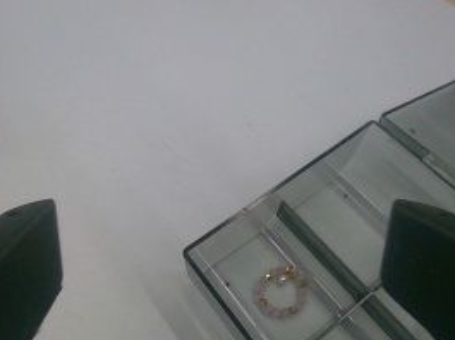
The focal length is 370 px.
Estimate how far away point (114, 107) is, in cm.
26.4
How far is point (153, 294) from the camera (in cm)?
19.9
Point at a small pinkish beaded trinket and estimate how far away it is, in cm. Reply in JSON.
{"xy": [282, 273], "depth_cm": 19.8}
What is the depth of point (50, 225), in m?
0.09
